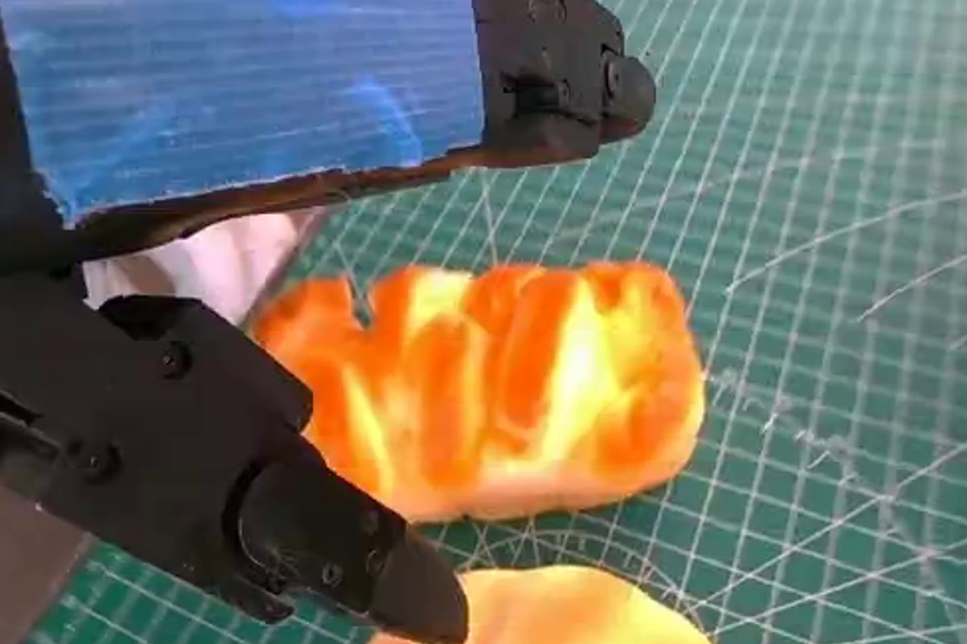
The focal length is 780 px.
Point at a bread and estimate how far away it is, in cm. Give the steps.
Position in the image: (512, 391)
Edge pixels: (476, 277), (486, 517)
Apparent size = √((486 - 476)² + (517 - 277)²) = 240 px
Physical size ≈ 5.6 cm
Depth = focal length · physical size / apparent size = 780 · 5.6 / 240 = 18.2 cm
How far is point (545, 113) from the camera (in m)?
0.115
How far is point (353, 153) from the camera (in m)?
0.072
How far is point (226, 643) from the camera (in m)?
0.185
